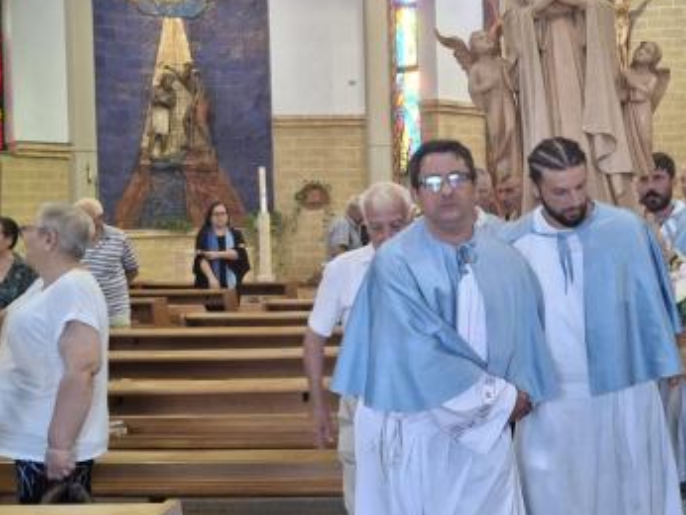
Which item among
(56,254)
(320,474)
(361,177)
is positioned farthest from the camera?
(361,177)

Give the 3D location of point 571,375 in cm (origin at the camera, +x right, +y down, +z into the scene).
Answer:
(70, 36, 378)

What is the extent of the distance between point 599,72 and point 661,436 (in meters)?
3.20

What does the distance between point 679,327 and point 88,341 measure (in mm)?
1826

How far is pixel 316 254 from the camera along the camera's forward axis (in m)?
18.4

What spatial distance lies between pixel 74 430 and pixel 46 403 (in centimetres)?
19

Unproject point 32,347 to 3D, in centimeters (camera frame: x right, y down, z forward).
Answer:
(-95, 28, 412)

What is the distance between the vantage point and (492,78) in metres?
6.78

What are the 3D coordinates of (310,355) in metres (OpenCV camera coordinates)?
(-0.10, 0.32, 4.18)

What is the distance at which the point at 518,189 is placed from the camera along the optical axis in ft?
21.9

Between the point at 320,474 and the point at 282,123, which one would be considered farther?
the point at 282,123

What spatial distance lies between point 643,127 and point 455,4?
12.3 metres

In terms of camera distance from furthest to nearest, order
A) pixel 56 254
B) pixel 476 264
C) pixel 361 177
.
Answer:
pixel 361 177
pixel 56 254
pixel 476 264

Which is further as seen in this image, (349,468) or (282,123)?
(282,123)

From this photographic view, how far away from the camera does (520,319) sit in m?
3.44

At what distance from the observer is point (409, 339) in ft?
10.7

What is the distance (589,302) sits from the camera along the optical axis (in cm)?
371

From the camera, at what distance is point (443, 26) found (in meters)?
18.7

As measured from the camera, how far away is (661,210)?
20.8 feet

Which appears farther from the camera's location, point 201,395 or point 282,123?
point 282,123

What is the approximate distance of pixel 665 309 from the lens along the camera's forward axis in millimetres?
3717

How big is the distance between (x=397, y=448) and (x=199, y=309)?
6074 millimetres

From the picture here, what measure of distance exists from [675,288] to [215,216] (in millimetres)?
7527
